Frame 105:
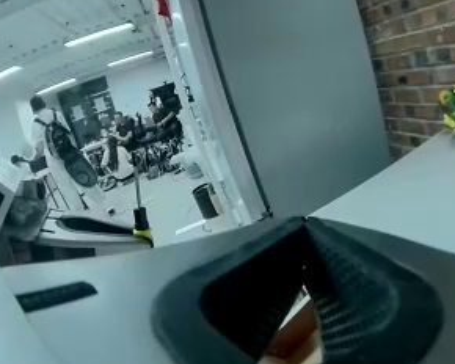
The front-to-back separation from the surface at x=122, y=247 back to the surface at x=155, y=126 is 404 cm.
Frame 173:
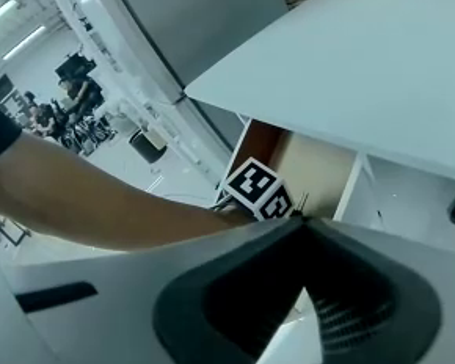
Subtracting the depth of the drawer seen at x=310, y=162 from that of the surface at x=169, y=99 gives 14 cm.
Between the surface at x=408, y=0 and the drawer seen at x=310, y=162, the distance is 37 cm.
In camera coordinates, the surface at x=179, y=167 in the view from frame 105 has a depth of 393 cm.
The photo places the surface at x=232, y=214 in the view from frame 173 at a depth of 36 cm.
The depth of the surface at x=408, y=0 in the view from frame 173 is 22 cm.
